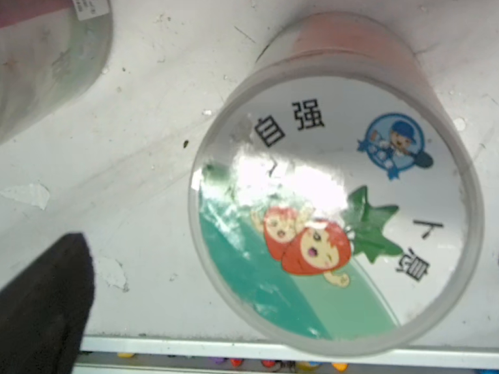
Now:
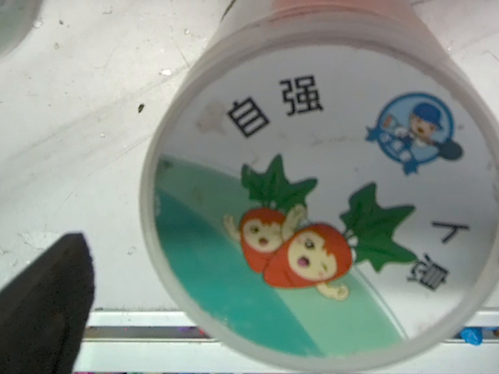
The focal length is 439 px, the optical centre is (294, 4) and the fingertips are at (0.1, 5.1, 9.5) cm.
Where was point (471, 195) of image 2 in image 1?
[443, 197]
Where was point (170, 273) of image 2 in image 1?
[209, 259]
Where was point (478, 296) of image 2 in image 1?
[457, 288]
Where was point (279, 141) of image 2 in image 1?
[292, 150]
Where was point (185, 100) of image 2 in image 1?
[223, 117]
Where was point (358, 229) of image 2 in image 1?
[355, 225]
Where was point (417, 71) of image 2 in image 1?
[393, 96]
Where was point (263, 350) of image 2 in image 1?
[281, 331]
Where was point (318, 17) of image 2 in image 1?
[324, 57]
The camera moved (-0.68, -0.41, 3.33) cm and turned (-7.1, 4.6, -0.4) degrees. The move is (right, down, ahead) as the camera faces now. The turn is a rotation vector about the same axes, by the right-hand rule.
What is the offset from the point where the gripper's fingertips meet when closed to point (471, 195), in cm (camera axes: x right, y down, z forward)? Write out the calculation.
Match in image 1: (443, 197)
Lens distortion: small
With the camera's turn undone = (443, 197) rotated by (7.1, -4.6, 0.4) degrees = (398, 132)
Disparity in x = 398 - 471 = -73 px
Pixels from centre = 398 - 294 = 104 px
Depth = (focal length * move right - pixels from centre * move ahead) / disparity = (439 * (-0.68) - 104 * 3.33) / (-73) = (-298.52 - 346.32) / (-73) = -644.84 / (-73) = 8.8 cm
Right of the camera: about 3.6 cm
Down from the camera: about 3.6 cm
From the fingertips = (right, down, depth) - fingertips = (3.6, 3.6, 8.8) - (0.1, 5.1, 9.5) = (3.5, -1.5, -0.7) cm
Between the fingers? maybe
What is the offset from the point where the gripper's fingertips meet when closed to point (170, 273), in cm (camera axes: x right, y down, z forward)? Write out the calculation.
Match in image 1: (209, 259)
Lens distortion: small
With the camera's turn undone = (209, 259) rotated by (7.1, -4.6, 0.4) degrees = (177, 194)
Disparity in y = 194 - 273 = -79 px
Pixels from centre = 194 - 4 = 190 px
Depth = (focal length * move down - pixels from centre * move ahead) / disparity = (439 * (-0.41) - 190 * 3.33) / (-79) = (-179.99 - 632.7) / (-79) = -812.69 / (-79) = 10.3 cm
Right of the camera: about -2.9 cm
Down from the camera: about 5.9 cm
From the fingertips = (right, down, depth) - fingertips = (-2.9, 5.9, 10.3) - (0.1, 5.1, 9.5) = (-3.0, 0.8, 0.8) cm
Between the fingers? maybe
